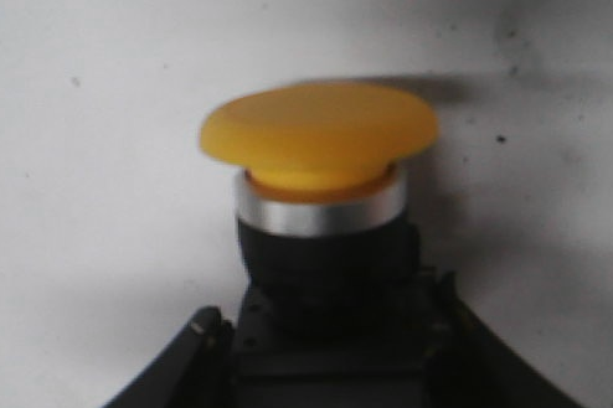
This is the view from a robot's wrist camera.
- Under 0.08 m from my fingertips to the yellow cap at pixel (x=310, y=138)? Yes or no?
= yes
